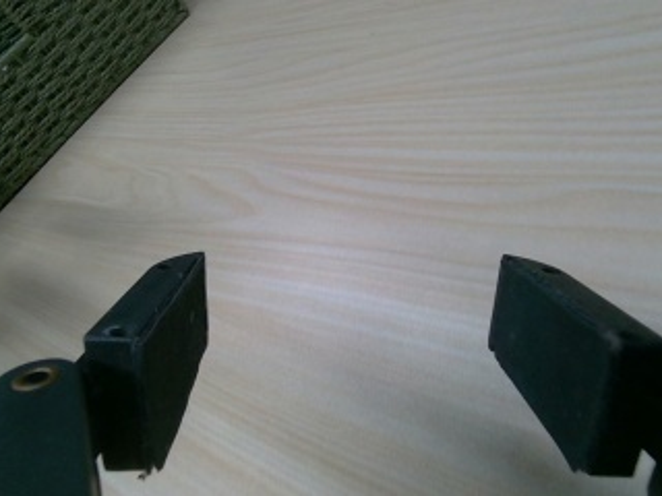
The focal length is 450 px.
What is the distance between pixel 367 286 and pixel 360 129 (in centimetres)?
9.7

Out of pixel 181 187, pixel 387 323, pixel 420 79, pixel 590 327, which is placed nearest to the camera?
pixel 590 327

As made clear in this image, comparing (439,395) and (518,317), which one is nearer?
(518,317)

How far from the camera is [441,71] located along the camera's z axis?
9.39 inches

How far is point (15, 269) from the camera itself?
0.282 meters

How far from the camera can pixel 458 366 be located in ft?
0.475

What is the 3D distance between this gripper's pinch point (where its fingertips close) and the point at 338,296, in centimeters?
6.6

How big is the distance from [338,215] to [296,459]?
0.103m

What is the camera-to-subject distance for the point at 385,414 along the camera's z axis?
144 mm

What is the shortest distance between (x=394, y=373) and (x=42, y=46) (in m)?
0.380

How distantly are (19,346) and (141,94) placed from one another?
0.235 meters

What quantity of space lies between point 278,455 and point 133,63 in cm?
39.7

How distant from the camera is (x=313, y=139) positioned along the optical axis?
244 mm

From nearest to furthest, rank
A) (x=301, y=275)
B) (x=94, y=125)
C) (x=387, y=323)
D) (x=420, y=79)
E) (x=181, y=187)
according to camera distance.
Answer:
1. (x=387, y=323)
2. (x=301, y=275)
3. (x=420, y=79)
4. (x=181, y=187)
5. (x=94, y=125)

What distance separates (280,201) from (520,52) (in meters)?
0.138

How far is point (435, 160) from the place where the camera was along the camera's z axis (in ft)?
0.662

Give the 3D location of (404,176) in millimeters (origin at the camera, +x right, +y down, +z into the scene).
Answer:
(32, -32, 203)

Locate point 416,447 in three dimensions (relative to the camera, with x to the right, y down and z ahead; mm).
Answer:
(25, 59, 135)

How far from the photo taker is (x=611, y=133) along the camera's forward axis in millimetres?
177

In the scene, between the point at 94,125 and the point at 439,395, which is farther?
the point at 94,125

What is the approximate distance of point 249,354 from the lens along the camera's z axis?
0.176m

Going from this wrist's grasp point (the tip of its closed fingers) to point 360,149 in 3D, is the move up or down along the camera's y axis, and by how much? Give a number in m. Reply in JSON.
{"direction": "up", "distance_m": 0.055}

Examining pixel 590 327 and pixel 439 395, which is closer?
pixel 590 327

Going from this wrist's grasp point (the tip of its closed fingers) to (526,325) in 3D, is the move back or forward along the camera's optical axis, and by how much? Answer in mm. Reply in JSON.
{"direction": "back", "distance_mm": 25}

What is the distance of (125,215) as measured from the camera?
27.0 cm

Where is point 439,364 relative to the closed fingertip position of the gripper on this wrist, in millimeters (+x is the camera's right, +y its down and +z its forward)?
(32, 31, 34)

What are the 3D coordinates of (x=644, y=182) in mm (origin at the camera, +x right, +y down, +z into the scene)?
(107, -22, 159)
